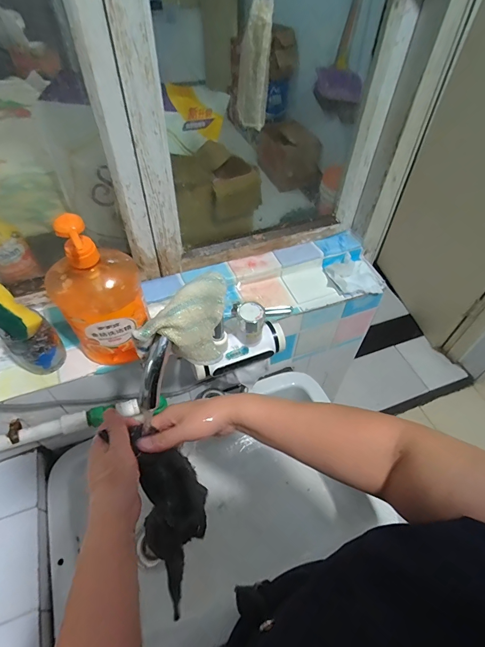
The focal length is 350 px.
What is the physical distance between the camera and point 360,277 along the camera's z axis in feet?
2.394

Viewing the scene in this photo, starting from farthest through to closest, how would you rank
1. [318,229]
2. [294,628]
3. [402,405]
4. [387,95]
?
[402,405] > [318,229] > [387,95] > [294,628]

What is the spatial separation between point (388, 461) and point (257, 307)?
0.293m

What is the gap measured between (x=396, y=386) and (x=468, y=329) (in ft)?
1.389

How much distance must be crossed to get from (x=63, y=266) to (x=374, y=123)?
55.4 centimetres

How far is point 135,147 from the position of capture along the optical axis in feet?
1.607

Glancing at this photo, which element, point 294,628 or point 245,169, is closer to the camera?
point 294,628

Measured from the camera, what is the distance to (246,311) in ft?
1.823

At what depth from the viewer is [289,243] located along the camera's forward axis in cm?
75.6

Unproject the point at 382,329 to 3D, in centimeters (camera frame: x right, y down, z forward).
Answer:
(77.4, 3.1, 191.8)

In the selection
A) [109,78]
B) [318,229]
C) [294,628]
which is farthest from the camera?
[318,229]

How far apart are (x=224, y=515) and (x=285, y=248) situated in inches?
24.66

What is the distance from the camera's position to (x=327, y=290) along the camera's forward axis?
0.720 m

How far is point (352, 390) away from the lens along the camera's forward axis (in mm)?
1544

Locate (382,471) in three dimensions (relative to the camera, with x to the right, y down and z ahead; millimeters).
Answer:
(145, 153, 360)

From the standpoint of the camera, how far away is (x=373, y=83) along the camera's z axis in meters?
0.563

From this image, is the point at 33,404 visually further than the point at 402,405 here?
No

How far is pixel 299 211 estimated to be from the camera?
818 millimetres

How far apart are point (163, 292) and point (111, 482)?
1.245ft

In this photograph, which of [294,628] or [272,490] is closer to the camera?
[294,628]

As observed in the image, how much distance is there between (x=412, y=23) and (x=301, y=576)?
2.426ft

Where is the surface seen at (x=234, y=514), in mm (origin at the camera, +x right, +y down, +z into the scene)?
(-18, 443, 806)

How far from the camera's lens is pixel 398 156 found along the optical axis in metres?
0.622
